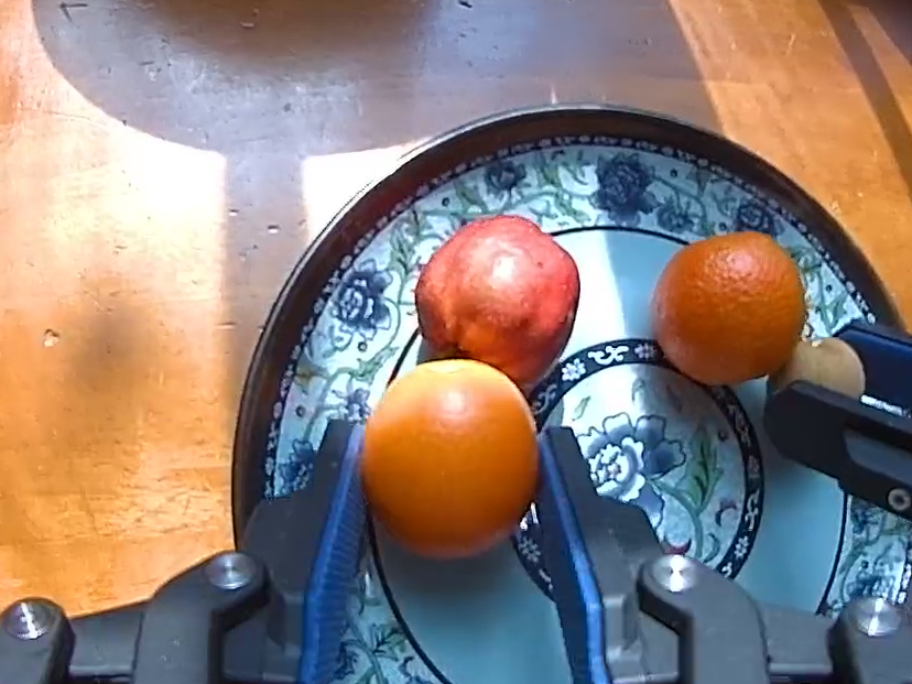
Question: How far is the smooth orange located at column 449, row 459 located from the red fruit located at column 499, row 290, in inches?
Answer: Roughly 1.3 in.

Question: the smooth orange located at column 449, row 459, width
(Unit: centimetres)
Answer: Roughly 3.0 cm.

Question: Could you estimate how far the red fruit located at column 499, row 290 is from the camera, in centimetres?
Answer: Roughly 12.2 cm.

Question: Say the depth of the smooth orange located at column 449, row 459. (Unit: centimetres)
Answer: Roughly 10.5 cm.

